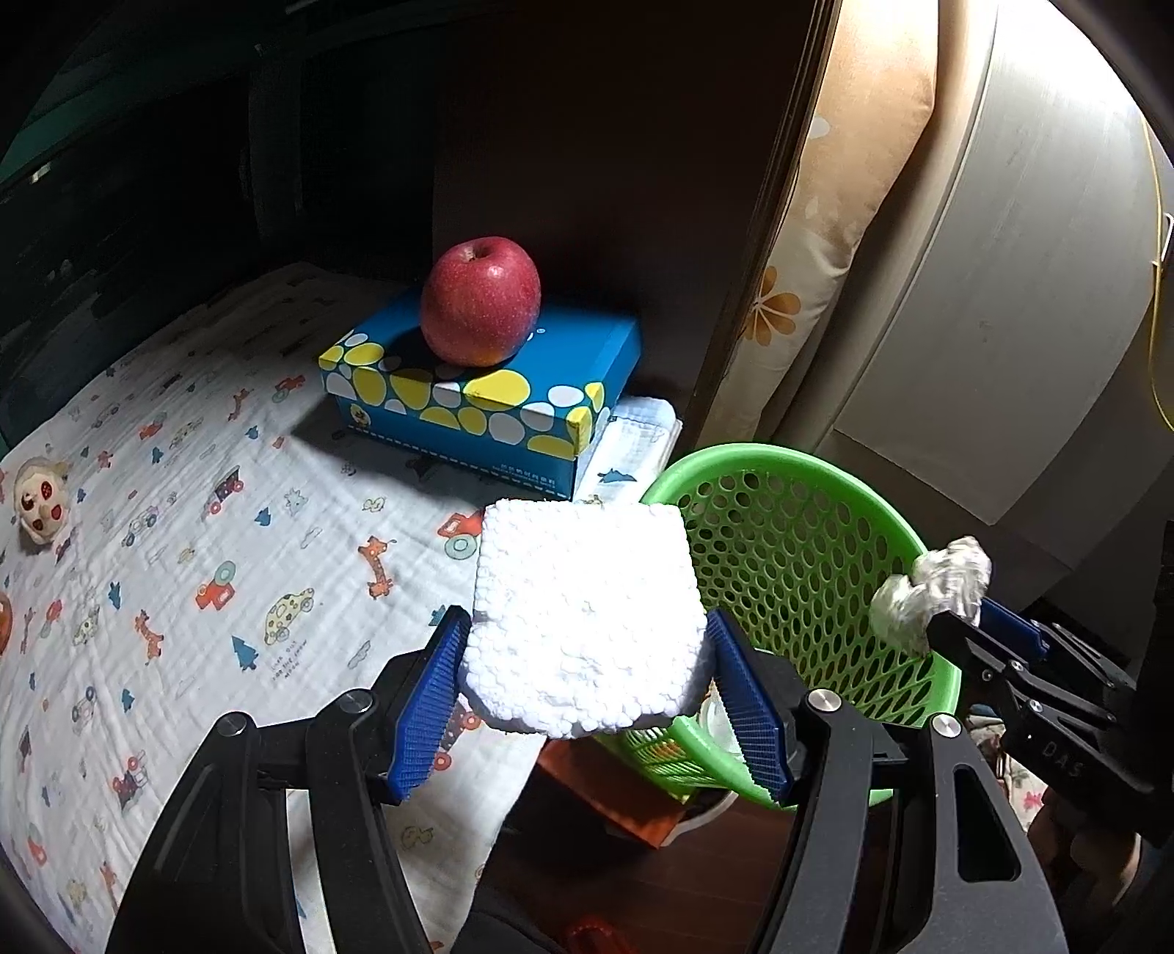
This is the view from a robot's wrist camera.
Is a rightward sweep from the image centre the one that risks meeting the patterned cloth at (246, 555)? no
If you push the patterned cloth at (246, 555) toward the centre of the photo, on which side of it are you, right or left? left
